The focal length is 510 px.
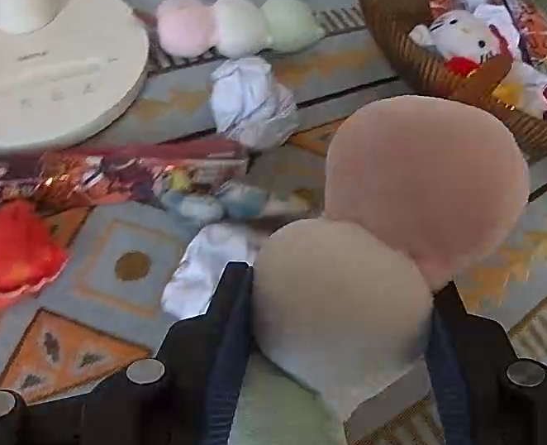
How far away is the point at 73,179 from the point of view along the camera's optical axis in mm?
241

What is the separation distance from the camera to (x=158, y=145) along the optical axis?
0.851ft

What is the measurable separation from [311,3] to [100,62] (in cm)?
19.1

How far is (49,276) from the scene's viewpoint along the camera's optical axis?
0.21 m

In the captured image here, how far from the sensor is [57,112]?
262 millimetres

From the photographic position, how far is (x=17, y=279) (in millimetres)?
204

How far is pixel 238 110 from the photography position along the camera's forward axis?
27.3 cm

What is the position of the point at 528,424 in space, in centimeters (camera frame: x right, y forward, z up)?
(3.8, 6.7, -3.3)

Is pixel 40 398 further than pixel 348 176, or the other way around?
pixel 40 398

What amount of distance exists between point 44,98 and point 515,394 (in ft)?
0.90

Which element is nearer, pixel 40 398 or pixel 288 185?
pixel 40 398

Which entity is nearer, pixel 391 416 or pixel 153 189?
pixel 391 416

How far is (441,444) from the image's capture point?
21.3 cm

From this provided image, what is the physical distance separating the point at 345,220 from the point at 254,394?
0.04 metres

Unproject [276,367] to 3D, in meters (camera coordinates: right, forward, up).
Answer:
(0.000, 0.108, -0.032)

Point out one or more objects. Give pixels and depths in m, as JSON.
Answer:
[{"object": "dango plush", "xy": [380, 247], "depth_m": 0.102}]

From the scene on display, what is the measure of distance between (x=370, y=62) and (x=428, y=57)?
10.6cm

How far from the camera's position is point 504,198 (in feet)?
0.33
